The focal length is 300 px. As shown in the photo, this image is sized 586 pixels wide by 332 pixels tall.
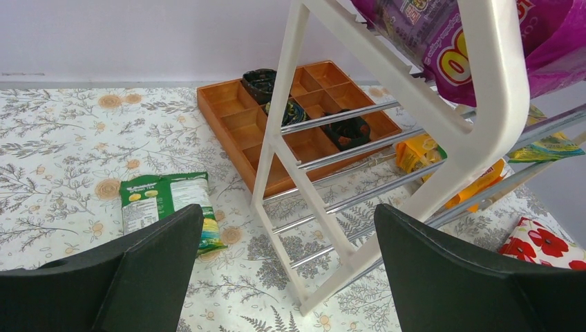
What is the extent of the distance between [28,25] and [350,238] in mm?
642

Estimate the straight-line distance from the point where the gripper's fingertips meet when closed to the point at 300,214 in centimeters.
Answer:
36.6

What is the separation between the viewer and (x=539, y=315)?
5.4 centimetres

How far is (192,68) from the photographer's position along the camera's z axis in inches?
25.34

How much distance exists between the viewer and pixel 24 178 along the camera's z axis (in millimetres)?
441

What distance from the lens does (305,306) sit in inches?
15.57

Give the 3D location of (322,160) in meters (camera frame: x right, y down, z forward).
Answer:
(0.032, -0.011, 0.338)

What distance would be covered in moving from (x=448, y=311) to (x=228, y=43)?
0.646m

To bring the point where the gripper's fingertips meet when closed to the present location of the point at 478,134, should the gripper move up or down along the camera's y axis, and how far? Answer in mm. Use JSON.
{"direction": "up", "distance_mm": 35}

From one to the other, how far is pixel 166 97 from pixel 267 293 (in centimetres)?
43.4

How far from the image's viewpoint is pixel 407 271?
0.352 ft

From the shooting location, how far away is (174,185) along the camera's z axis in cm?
46.0

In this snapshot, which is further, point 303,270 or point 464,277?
point 303,270

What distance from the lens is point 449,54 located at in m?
0.149

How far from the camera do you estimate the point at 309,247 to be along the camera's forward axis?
1.564 ft

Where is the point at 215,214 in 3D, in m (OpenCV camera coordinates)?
(-0.125, 0.072, 0.475)

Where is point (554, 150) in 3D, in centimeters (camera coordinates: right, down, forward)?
(36.7, -2.7, 41.4)

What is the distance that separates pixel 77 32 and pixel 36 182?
27.4 centimetres

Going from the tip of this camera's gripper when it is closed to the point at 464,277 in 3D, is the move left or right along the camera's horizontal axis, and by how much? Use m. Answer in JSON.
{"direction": "right", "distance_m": 0.044}

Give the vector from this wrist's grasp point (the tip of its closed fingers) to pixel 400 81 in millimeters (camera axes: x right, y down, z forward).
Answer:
(61, -68, 16)

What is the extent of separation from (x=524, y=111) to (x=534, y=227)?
0.593m

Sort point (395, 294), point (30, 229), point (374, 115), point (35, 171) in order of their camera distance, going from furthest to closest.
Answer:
point (374, 115)
point (35, 171)
point (30, 229)
point (395, 294)

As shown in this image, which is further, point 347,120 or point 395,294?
point 347,120

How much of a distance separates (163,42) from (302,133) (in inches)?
12.84

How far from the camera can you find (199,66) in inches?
25.39

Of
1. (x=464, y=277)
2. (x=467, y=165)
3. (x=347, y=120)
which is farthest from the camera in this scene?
(x=347, y=120)

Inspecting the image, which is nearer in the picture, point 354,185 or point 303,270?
point 303,270
